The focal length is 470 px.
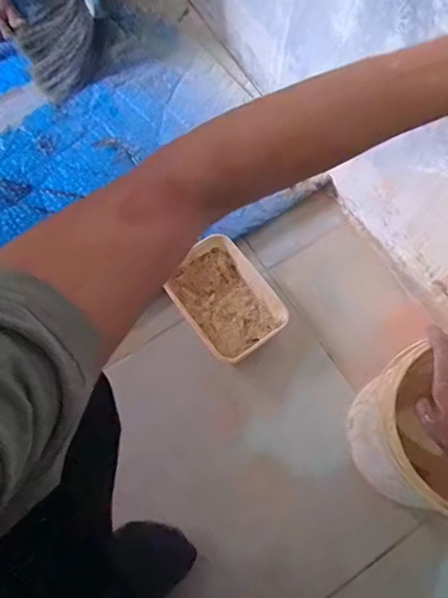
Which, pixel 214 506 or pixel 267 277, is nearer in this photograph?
pixel 214 506

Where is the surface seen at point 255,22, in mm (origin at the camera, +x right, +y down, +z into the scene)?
(49, -435, 744)

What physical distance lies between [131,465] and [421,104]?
1.687 ft

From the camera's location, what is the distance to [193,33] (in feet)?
2.837

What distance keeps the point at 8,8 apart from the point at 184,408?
79.2cm

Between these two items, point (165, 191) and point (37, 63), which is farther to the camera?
point (37, 63)

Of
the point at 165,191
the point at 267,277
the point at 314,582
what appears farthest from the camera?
the point at 267,277

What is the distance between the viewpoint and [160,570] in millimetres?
567

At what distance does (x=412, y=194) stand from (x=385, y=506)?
0.409m

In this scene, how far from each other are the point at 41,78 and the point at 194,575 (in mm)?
818

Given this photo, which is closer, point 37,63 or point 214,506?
point 214,506

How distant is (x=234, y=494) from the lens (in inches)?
24.39

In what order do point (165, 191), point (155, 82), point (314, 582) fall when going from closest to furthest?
point (165, 191) → point (314, 582) → point (155, 82)

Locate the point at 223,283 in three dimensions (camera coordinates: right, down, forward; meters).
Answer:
(-0.001, -0.022, 0.693)

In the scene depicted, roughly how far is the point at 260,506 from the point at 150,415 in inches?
7.41

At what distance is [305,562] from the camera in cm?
59.3

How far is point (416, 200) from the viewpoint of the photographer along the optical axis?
0.611 m

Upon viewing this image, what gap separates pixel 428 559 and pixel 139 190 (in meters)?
0.576

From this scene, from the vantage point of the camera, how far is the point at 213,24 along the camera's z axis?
84.4 cm

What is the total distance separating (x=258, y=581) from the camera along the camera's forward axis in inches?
22.83

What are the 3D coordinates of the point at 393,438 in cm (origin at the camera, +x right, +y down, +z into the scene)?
(16.7, 13.8, 46.4)

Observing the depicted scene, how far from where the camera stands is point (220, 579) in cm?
57.6

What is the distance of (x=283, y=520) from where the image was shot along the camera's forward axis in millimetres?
614
